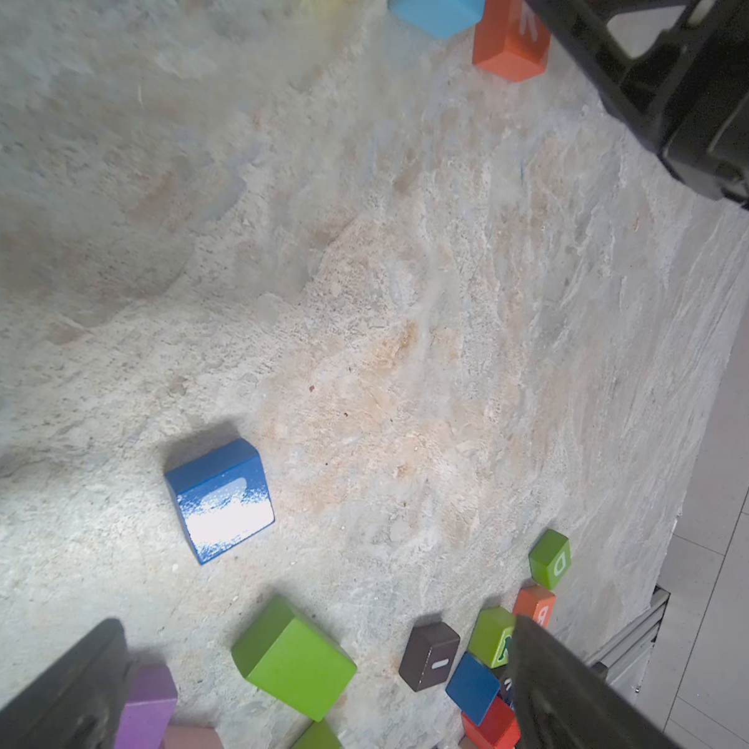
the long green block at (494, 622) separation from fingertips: 9 inches
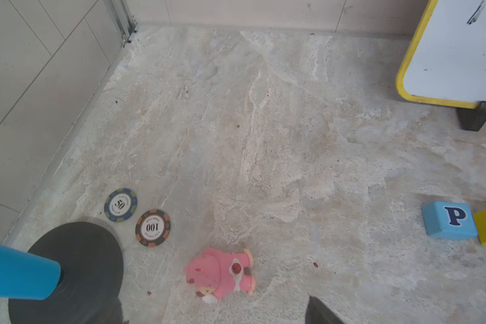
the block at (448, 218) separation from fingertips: 9 inches
